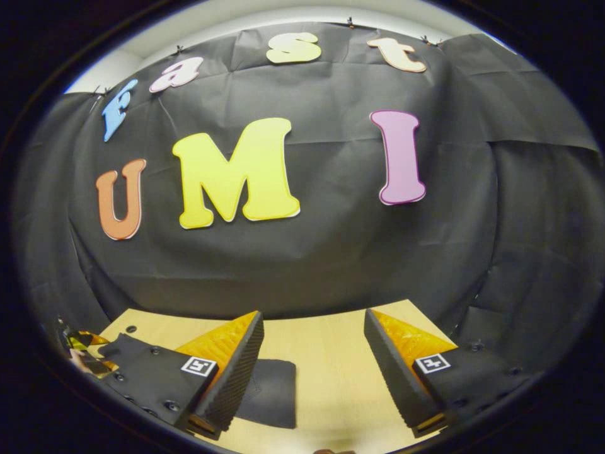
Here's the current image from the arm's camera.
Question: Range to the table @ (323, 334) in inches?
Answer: approximately 18.5in

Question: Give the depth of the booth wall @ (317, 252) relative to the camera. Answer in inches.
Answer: approximately 20.1in

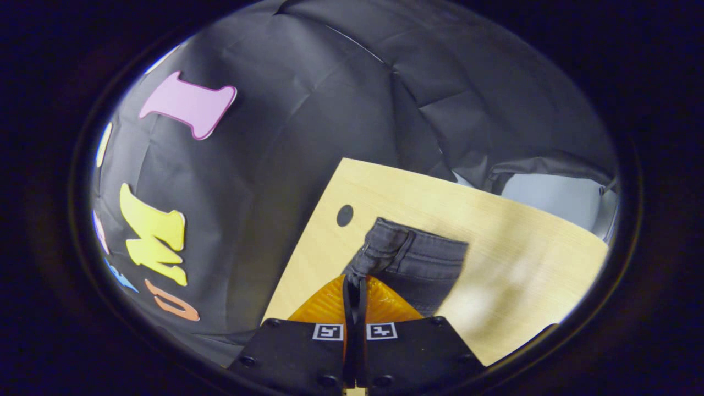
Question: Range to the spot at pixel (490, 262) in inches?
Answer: approximately 5.9in

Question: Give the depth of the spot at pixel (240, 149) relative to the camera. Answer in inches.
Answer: approximately 13.2in

